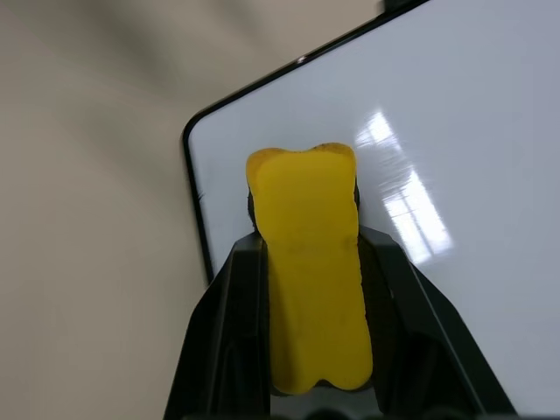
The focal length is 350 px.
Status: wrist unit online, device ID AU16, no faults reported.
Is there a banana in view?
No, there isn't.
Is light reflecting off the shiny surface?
Yes, it is.
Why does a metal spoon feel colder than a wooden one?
Metal conducts heat away from your hand faster than wood does.
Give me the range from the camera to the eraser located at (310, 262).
around 8.7 centimeters
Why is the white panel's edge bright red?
The white panel's edge is actually black, not red.
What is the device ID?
The device ID is AU16.
